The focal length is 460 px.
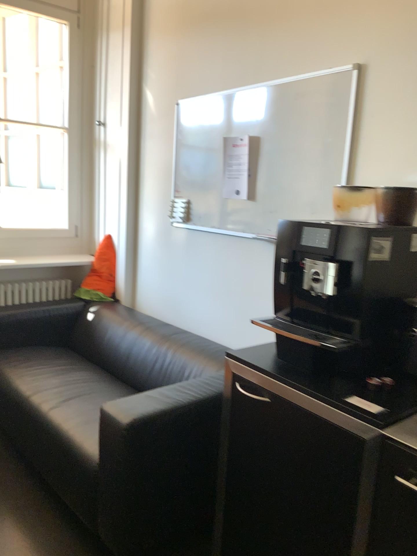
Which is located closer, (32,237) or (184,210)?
(184,210)

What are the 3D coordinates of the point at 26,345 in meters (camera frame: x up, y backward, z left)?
(-0.44, -2.93, 1.16)

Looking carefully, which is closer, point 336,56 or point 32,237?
point 336,56

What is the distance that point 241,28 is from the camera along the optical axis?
2.22 metres

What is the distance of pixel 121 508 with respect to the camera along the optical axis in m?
1.62

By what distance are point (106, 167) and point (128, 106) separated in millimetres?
550

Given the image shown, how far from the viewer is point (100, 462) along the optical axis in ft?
5.51

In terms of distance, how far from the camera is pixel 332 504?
4.05ft

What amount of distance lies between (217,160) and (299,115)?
560mm

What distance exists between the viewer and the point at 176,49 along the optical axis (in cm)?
265

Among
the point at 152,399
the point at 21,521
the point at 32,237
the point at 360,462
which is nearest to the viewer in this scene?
the point at 360,462

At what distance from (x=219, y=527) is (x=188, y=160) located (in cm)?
181

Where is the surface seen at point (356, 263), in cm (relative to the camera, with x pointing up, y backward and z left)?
(4, -129, -41)

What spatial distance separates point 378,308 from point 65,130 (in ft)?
9.24

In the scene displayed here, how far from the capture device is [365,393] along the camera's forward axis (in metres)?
1.28

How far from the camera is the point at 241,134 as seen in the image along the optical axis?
224 cm

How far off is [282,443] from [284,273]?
51cm

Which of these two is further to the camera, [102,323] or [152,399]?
[102,323]

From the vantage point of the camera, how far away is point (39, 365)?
2.57 m

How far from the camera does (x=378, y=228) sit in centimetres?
134

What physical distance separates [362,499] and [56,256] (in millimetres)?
2846

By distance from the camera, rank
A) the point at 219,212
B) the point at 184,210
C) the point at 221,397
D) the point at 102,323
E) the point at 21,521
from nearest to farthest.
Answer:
1. the point at 221,397
2. the point at 21,521
3. the point at 219,212
4. the point at 184,210
5. the point at 102,323

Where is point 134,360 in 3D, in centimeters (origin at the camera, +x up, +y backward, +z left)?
(-46, -253, 41)
